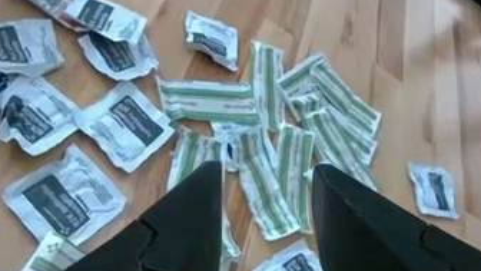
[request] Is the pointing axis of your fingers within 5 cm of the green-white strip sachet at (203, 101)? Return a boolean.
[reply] False
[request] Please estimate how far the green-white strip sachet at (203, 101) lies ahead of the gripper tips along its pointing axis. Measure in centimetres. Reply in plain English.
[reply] Something like 24.4 cm.
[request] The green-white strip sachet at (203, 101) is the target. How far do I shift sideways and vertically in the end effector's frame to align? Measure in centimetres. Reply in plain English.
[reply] The gripper should go 3.2 cm to the left and 6.0 cm down.
